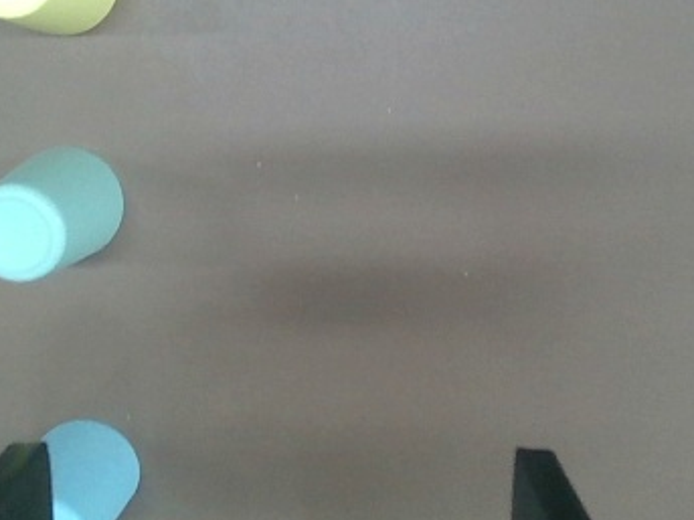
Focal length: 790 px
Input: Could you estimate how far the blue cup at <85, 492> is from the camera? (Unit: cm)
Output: Close to 50.3 cm.
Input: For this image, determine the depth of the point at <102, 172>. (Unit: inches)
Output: Looks like 19.6 in.
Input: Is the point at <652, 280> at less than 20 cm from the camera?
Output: no
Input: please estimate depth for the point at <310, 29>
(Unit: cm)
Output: Roughly 48.1 cm.
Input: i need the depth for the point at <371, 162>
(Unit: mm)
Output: It's about 505 mm away.
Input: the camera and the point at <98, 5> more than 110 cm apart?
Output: no
